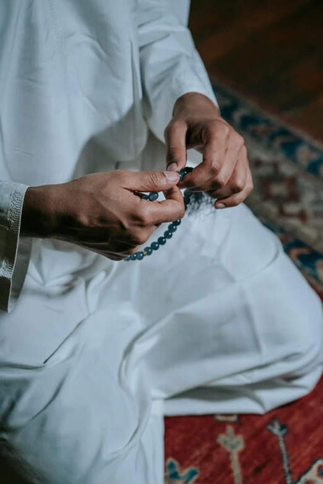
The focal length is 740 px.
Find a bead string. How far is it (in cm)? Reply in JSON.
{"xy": [171, 225], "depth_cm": 74.5}
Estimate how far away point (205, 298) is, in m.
0.794
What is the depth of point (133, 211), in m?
0.637
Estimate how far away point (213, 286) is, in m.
0.798
